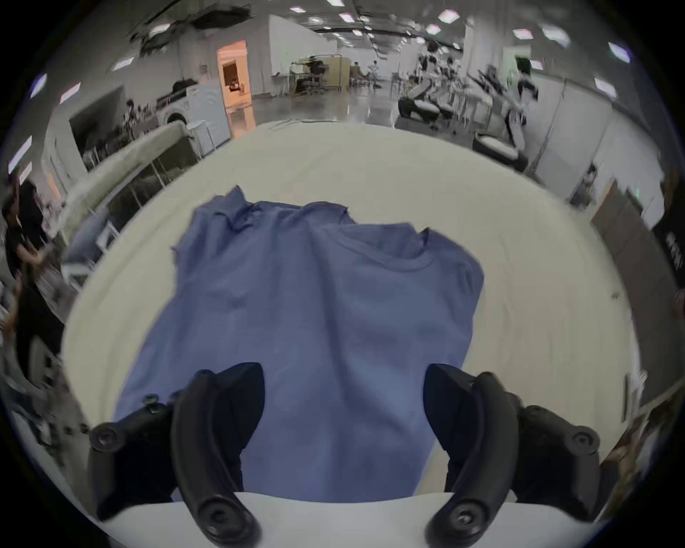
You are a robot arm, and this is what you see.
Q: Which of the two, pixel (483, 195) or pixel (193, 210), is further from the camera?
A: pixel (483, 195)
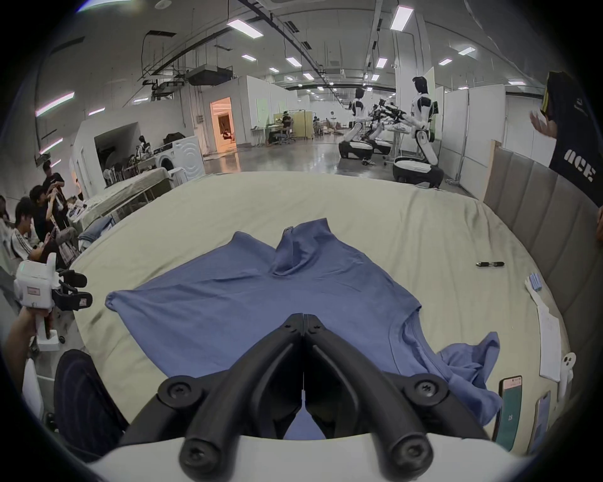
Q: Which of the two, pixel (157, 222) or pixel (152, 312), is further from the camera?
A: pixel (157, 222)
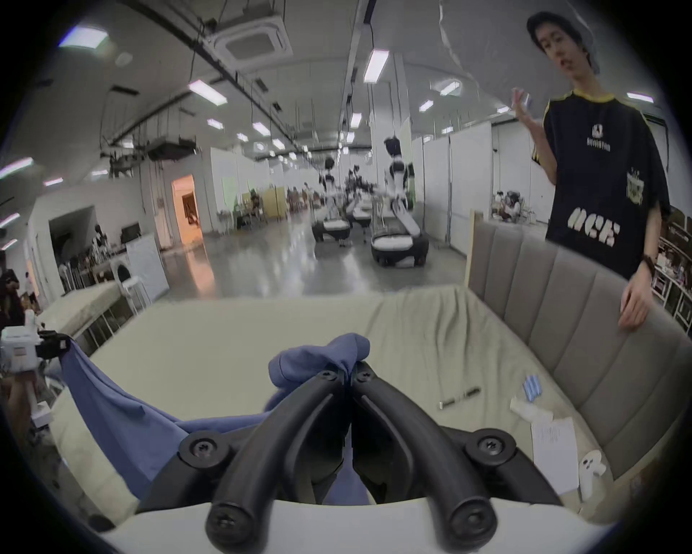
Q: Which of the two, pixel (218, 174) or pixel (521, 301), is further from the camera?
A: pixel (218, 174)
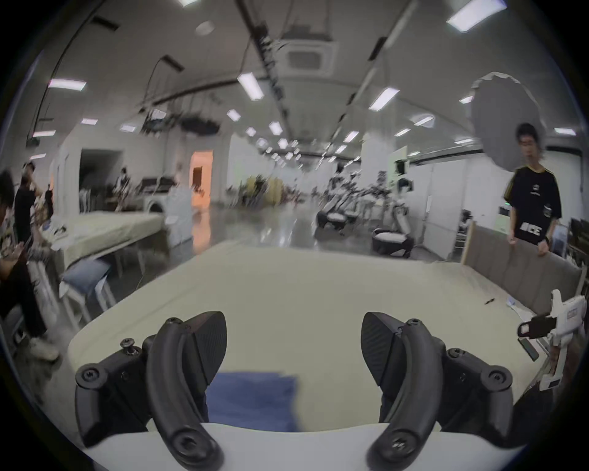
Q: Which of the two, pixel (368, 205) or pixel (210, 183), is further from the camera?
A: pixel (210, 183)
